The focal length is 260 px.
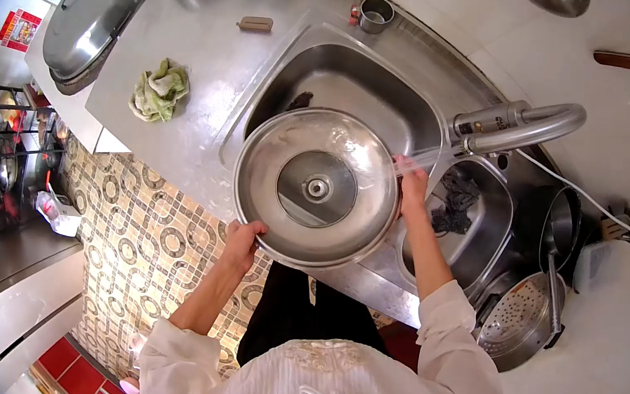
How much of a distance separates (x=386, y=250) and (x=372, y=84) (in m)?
0.390

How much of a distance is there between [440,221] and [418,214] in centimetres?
29.0

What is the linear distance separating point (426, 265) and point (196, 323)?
0.396 metres

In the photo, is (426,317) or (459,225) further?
(459,225)

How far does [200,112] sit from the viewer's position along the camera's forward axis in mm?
500

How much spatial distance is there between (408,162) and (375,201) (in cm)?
10.4

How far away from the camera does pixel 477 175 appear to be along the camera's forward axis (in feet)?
1.915

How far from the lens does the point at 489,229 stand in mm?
631

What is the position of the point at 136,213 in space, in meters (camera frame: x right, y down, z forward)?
(-1.132, 0.105, 1.312)

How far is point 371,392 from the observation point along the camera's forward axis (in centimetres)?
21.8

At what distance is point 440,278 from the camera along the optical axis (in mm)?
377

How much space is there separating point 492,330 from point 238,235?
788 millimetres

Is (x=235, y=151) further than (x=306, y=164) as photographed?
No

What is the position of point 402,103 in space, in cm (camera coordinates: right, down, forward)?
(20.7, -22.3, 55.1)

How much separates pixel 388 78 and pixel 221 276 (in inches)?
20.51

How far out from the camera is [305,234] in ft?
1.574

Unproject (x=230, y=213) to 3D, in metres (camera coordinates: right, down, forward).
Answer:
(-0.179, 0.035, 0.521)

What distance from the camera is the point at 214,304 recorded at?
14.47 inches

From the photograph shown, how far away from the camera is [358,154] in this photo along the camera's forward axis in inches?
20.94

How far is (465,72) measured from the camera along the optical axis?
45.1 centimetres

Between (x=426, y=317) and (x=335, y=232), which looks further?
(x=335, y=232)
